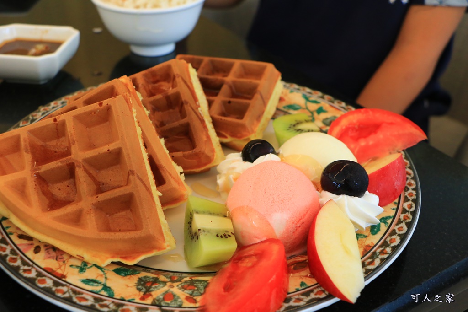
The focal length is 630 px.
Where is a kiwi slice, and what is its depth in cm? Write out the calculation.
Pixel: (207, 233)
Edge pixels: (201, 198), (211, 264)
Size in pixels = √((211 − 201)² + (264 − 198)²) = 67 px
Actual size ≈ 4.0 cm
Distance from the camera = focal length × actual size ÷ size in pixels = 630 × 4.0 ÷ 67 = 37.6 cm
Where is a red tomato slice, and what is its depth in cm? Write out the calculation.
Pixel: (374, 132)
Edge pixels: (328, 131), (426, 136)
Size in pixels = √((426 − 328)² + (136 − 131)²) = 98 px
Actual size ≈ 7.2 cm
Distance from the camera = focal length × actual size ÷ size in pixels = 630 × 7.2 ÷ 98 = 46.3 cm
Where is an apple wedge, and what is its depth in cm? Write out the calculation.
Pixel: (335, 254)
Edge pixels: (325, 204), (346, 300)
Size in pixels = √((346 − 325)² + (300 − 204)²) = 98 px
Actual size ≈ 5.7 cm
Distance from the camera = focal length × actual size ÷ size in pixels = 630 × 5.7 ÷ 98 = 36.6 cm
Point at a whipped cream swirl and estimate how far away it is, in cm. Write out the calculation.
Pixel: (236, 170)
Edge pixels: (216, 181), (273, 153)
Size in pixels = √((273 − 216)² + (181 − 153)²) = 64 px
Actual size ≈ 4.5 cm
Distance from the camera = focal length × actual size ÷ size in pixels = 630 × 4.5 ÷ 64 = 44.3 cm
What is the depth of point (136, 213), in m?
0.387
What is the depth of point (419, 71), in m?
0.616
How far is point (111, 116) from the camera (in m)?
0.409
